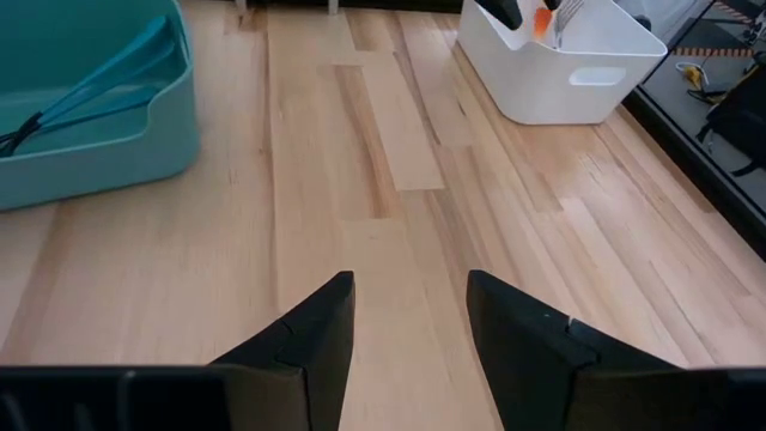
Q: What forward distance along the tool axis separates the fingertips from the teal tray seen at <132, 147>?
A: Looks like 14.0 cm.
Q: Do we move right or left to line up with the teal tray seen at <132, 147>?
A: Should be left.
